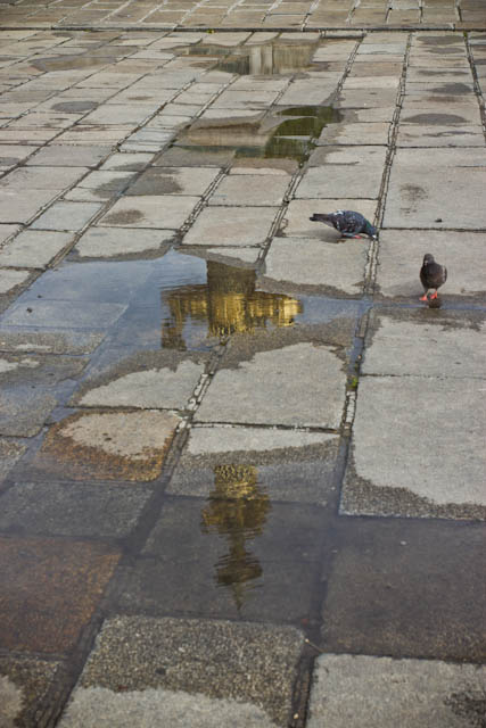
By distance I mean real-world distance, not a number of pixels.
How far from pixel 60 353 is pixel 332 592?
8.96 ft

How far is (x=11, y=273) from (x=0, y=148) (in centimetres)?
384

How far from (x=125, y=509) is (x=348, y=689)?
1416mm

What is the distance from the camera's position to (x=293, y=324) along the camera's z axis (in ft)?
18.5

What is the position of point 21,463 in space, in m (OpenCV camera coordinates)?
(-1.13, 0.51, 4.27)

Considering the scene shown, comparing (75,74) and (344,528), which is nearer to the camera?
(344,528)

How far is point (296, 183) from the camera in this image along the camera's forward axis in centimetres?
845

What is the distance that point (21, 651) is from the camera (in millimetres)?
3156

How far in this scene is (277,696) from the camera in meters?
2.92

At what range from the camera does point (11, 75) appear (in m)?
13.7

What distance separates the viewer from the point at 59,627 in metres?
3.26

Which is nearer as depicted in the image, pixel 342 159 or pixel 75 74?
pixel 342 159

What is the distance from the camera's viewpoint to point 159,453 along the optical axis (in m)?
4.31

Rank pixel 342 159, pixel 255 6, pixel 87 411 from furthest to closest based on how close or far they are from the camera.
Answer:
1. pixel 255 6
2. pixel 342 159
3. pixel 87 411

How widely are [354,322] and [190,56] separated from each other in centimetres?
1082

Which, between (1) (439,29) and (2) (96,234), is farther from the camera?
(1) (439,29)

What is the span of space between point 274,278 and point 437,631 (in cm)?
362

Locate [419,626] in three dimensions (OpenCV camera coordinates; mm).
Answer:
(678, 1008, 3211)

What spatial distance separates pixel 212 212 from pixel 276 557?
4.73 m

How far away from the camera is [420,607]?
10.8 ft

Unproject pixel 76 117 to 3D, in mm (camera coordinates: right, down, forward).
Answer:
(-2210, -3278, 11117)

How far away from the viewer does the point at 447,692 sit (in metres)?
2.92

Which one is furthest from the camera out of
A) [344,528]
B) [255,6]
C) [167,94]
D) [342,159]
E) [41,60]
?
[255,6]
